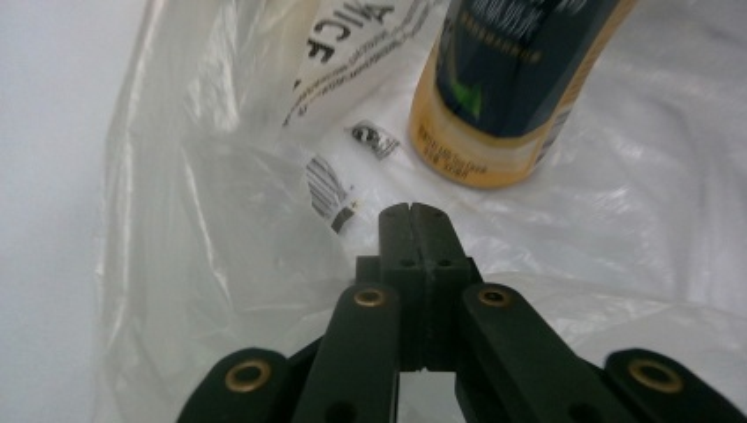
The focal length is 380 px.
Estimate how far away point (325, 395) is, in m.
0.05
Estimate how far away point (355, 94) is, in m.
0.18
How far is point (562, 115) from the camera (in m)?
0.14
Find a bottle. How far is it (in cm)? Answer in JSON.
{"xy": [511, 87], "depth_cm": 12.3}
